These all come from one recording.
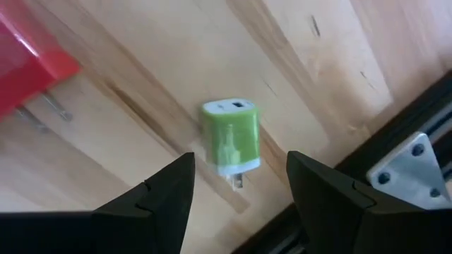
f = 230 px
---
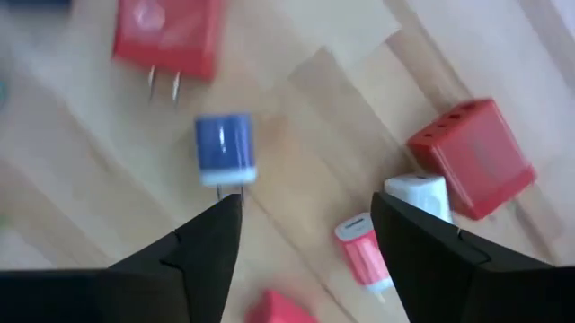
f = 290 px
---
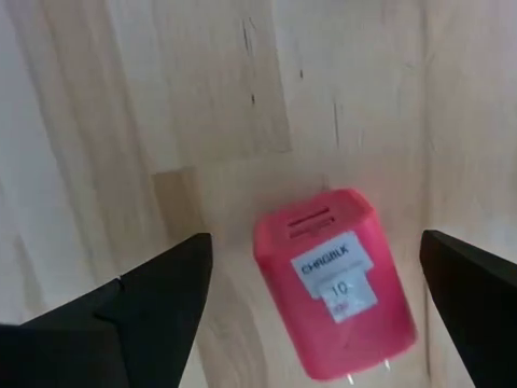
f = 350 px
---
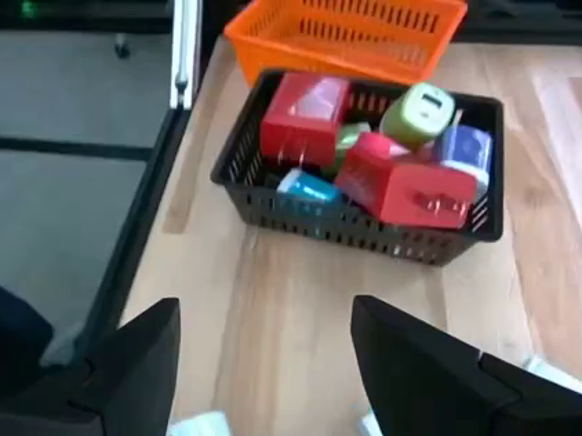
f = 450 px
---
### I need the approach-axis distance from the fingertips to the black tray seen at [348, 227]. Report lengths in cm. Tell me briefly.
15.2 cm forward.

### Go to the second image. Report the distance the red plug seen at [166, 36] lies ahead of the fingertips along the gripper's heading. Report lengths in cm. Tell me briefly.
5.1 cm forward.

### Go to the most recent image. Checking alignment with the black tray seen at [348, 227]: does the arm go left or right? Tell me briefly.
Should be right.

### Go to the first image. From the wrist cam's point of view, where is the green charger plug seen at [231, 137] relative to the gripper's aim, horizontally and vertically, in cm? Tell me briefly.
It needs 0.7 cm to the left and 0.7 cm up.

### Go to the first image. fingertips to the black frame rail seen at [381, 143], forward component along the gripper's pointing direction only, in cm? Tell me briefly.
I'd say 5.7 cm.

